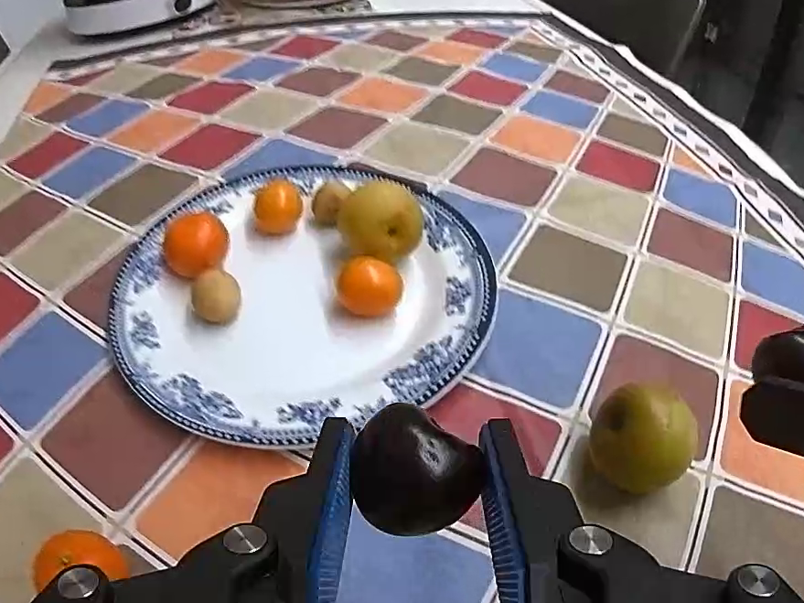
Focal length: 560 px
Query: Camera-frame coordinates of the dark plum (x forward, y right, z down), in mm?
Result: (107, 0, 37)
